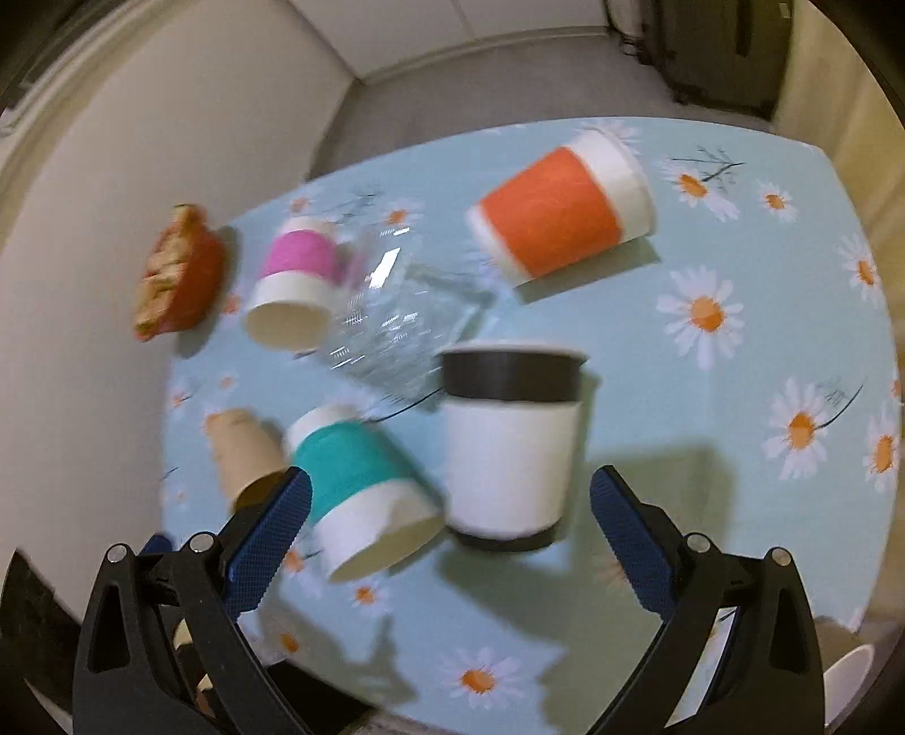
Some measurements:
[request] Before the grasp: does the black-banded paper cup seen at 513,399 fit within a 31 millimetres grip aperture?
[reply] No
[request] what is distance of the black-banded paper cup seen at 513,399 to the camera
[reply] 13.9 centimetres
